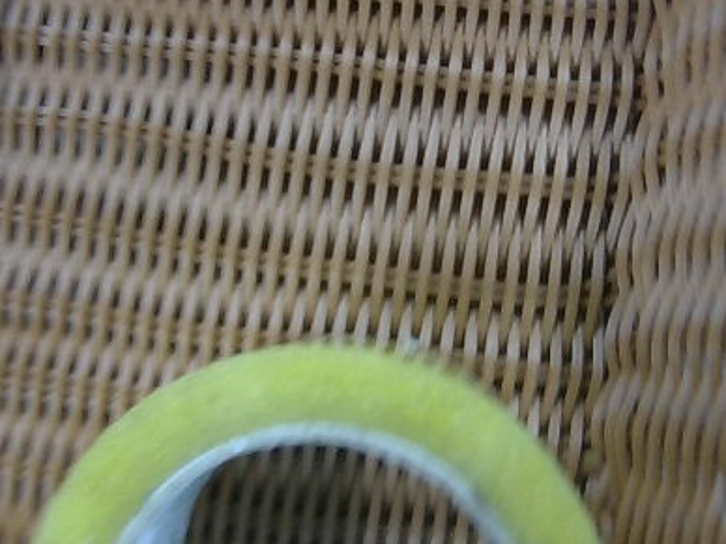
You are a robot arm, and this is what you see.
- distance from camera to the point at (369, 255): 0.216 m.
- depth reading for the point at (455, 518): 0.213 m.
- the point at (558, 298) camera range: 0.211 m.
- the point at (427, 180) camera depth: 0.211 m.
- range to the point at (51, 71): 0.218 m.
